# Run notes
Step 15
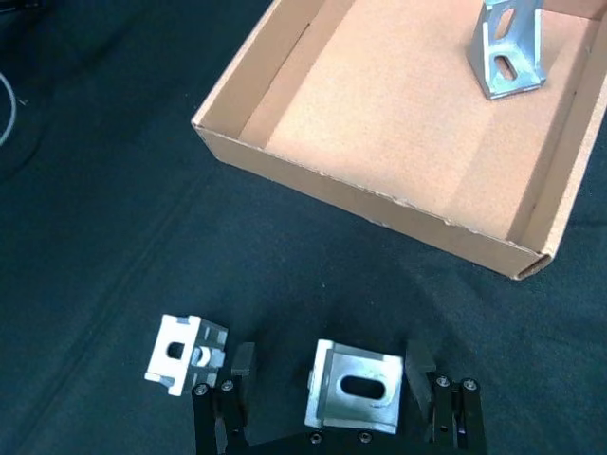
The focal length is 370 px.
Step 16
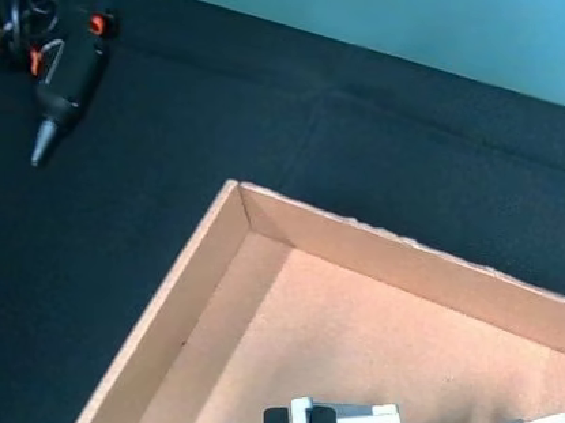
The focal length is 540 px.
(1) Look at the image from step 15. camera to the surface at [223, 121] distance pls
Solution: The z-distance from the camera to the surface at [223, 121] is 0.235 m.
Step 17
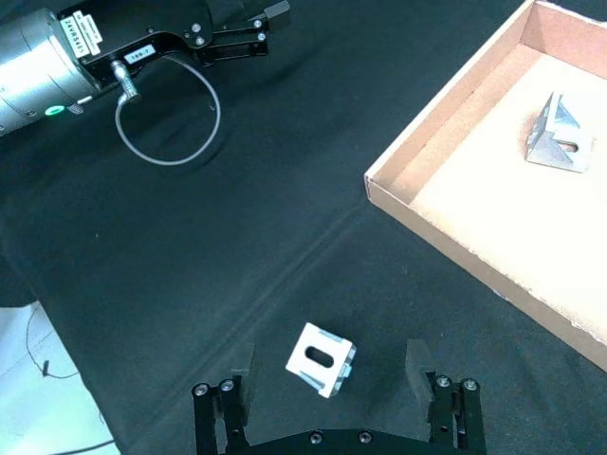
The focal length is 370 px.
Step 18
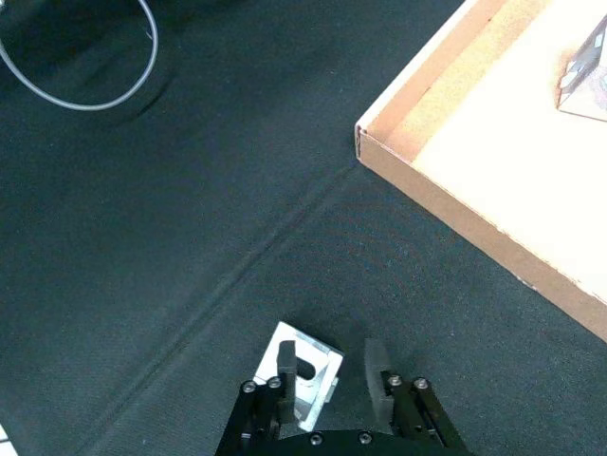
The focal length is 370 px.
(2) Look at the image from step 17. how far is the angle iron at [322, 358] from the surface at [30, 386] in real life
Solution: The real-world distance between the surface at [30, 386] and the angle iron at [322, 358] is approximately 0.303 m.
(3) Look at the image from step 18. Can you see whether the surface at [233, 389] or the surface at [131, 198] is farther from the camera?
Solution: For the surface at [233, 389] versus the surface at [131, 198], the deeper object is the surface at [131, 198].
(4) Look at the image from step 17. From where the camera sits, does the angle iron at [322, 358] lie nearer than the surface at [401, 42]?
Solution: Yes.
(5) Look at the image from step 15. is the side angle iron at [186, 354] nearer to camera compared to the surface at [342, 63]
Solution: Yes.
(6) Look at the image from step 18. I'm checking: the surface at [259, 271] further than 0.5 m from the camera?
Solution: No.
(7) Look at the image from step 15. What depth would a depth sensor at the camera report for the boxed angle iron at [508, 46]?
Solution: The picture puts the boxed angle iron at [508, 46] at a depth of 0.240 m.
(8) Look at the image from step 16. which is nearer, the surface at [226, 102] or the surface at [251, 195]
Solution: For the surface at [226, 102] versus the surface at [251, 195], closer to the camera is the surface at [251, 195].
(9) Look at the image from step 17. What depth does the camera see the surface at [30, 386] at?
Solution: The picture puts the surface at [30, 386] at a depth of 0.359 m.
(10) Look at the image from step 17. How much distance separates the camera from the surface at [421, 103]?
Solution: From the lens, the surface at [421, 103] is about 0.321 m away.
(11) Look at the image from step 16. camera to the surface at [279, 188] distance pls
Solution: The surface at [279, 188] is at a depth of 0.283 m.
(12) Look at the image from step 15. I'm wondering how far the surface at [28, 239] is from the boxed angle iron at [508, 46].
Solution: A straight line from the boxed angle iron at [508, 46] to the surface at [28, 239] would be 0.344 m long.
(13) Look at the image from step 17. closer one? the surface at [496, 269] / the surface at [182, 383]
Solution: Weighing the surface at [496, 269] against the surface at [182, 383] for camera distance, the nearer is the surface at [496, 269].
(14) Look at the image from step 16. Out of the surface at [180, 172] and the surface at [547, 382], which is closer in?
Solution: Of the surface at [180, 172] and the surface at [547, 382], nearest the camera position is the surface at [547, 382].
